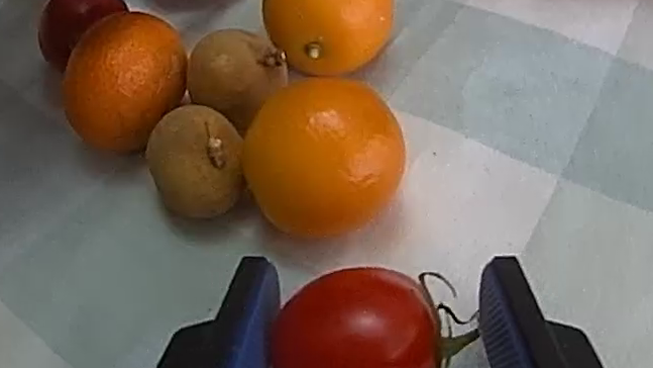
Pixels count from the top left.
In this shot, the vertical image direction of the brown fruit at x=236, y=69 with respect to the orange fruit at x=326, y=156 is up.
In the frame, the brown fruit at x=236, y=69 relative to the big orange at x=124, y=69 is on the right.
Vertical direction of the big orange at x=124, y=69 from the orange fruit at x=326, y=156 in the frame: up
